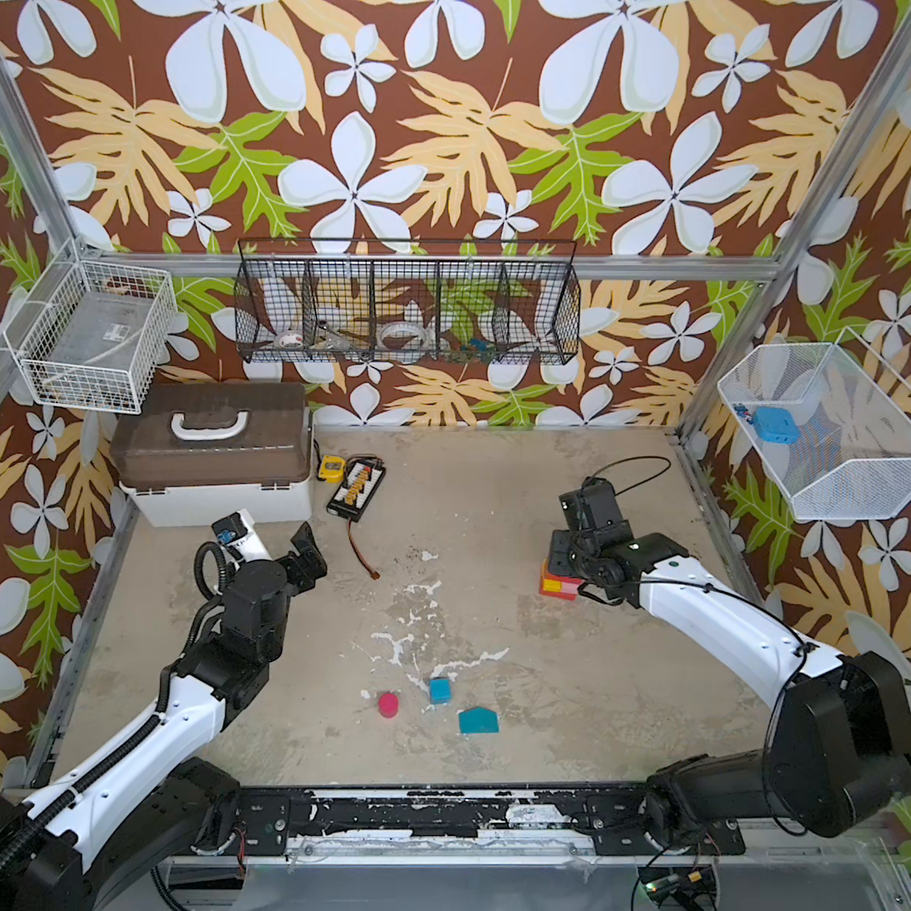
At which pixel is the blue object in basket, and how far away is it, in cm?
(778, 424), 87.4 cm
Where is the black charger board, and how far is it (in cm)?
(365, 473), 112.8 cm
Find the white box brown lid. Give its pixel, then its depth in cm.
(258, 446), 89.0 cm
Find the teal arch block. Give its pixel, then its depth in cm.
(474, 720), 85.1 cm
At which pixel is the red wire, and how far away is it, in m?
(374, 573), 1.001 m
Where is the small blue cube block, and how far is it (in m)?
(442, 690), 0.869 m
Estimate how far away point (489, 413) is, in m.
1.25
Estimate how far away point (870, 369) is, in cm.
78.3
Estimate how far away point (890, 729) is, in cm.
43.5
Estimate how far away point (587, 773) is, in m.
0.80
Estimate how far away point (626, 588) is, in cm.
62.2
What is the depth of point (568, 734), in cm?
83.6
